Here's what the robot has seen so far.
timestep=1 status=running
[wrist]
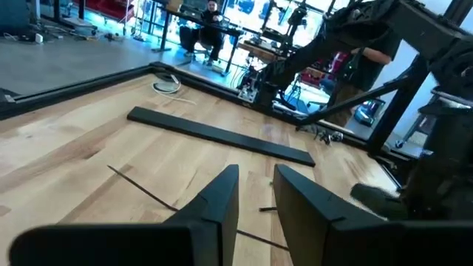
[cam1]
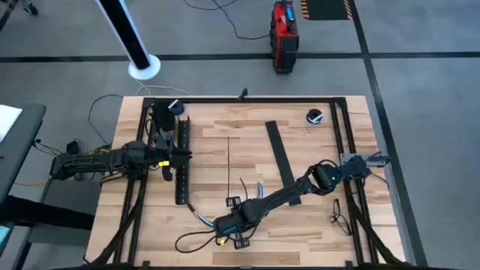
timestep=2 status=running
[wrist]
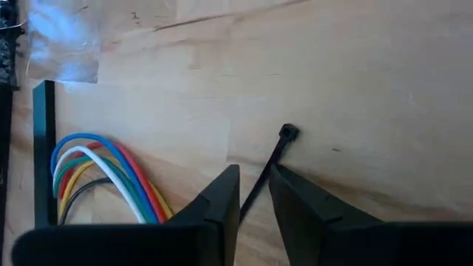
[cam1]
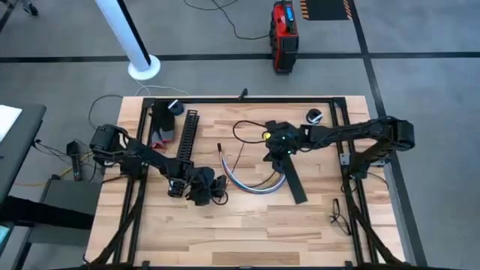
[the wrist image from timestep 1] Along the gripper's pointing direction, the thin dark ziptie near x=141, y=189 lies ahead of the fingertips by 16.6 cm.
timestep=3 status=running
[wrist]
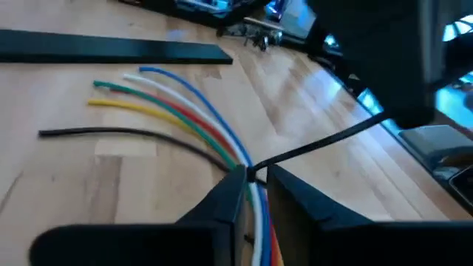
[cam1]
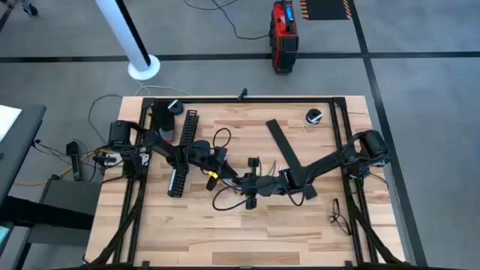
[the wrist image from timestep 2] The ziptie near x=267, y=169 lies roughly 1.8 cm from the fingertips.
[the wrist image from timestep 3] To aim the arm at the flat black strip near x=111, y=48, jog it 16.6 cm to the left and 5.6 cm up.
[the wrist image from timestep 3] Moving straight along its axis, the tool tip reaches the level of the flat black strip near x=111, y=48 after 21.0 cm.
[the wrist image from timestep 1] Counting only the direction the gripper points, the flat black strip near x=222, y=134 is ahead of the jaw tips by 37.7 cm.
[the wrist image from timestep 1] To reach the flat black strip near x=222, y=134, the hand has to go left.
